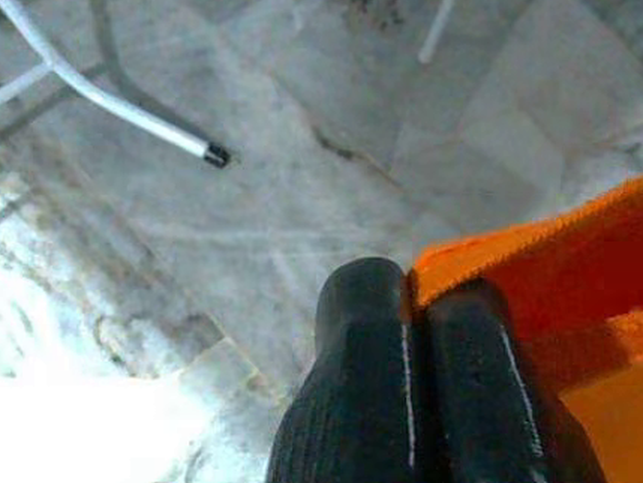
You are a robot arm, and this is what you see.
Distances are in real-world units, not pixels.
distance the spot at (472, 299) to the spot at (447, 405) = 0.7 inches
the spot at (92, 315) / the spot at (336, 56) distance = 20.6 inches
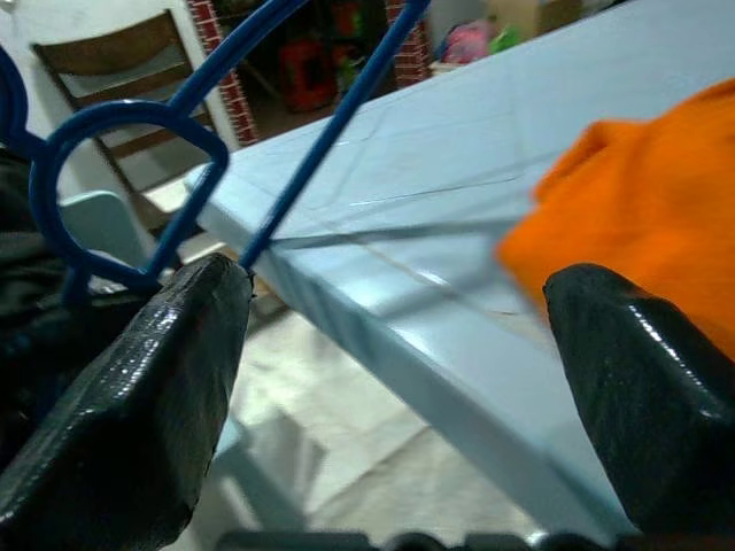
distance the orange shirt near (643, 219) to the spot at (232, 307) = 5.1 inches
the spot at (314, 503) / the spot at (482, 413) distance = 36.3 inches
